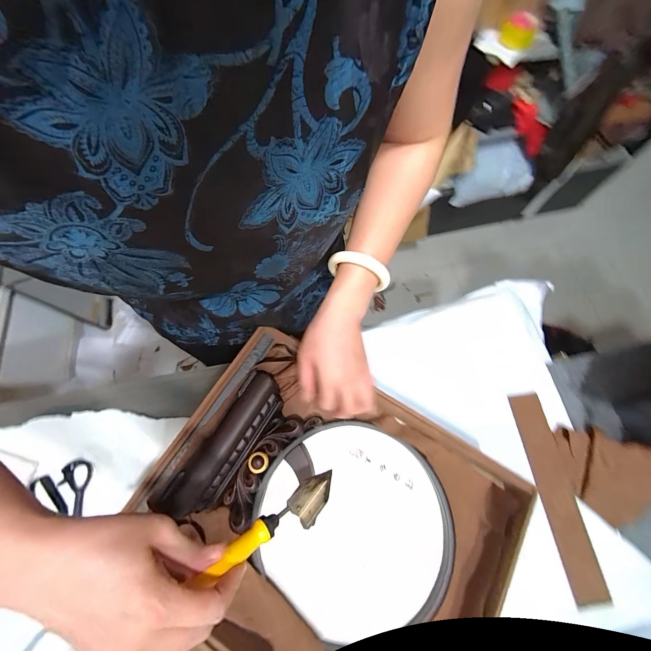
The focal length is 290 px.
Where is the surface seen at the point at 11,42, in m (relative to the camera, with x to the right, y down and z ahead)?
(-0.107, -0.096, 0.099)

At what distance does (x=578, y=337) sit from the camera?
1119 millimetres

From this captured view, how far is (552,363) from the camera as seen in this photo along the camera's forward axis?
0.583 meters

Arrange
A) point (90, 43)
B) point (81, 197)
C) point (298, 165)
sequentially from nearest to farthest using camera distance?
point (90, 43) < point (81, 197) < point (298, 165)

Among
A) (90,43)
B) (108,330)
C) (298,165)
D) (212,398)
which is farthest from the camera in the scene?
(108,330)

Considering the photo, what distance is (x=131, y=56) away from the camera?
0.372 feet

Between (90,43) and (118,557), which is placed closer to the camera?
(90,43)

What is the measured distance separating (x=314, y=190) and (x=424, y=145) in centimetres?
19.3

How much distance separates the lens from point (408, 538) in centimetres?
42.7

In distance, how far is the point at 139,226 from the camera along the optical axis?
0.565 feet

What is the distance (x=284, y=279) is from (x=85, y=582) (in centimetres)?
26.3

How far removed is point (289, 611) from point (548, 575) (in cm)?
47.1

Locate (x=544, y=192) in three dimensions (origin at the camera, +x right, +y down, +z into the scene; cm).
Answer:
(100.0, -60.5, 132.9)

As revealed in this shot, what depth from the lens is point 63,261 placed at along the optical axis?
17.9 centimetres

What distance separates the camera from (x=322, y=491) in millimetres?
317

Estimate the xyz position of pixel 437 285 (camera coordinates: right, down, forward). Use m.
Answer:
(0.607, -0.214, 1.577)

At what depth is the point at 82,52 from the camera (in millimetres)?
108

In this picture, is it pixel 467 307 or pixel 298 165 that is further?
pixel 467 307

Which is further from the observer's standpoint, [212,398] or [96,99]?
[212,398]

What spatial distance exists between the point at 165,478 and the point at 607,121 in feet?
5.760

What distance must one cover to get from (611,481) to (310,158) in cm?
70.3

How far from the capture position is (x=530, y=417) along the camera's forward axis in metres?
0.557

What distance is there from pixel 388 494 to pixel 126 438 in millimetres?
441
